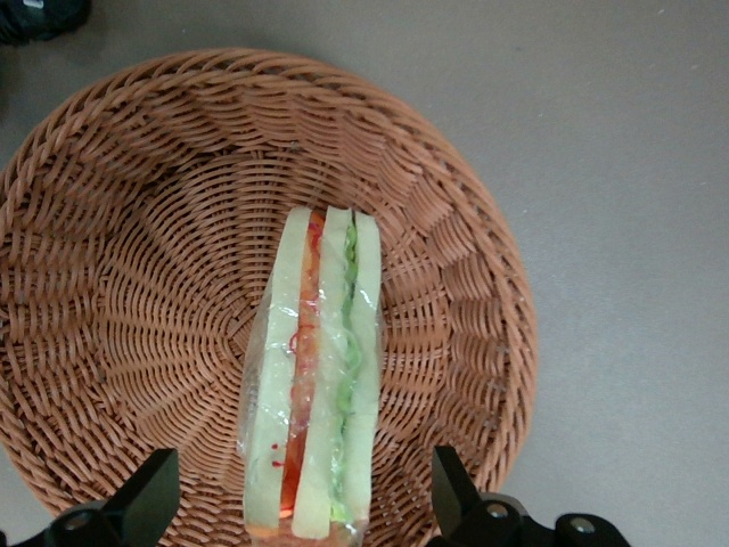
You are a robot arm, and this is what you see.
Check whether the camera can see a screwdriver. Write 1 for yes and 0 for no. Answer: 0
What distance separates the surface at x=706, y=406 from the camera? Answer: The depth of the surface at x=706, y=406 is 26.3 cm.
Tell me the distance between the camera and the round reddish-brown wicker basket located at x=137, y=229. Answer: From where the picture was taken, the round reddish-brown wicker basket located at x=137, y=229 is about 25.8 cm away.
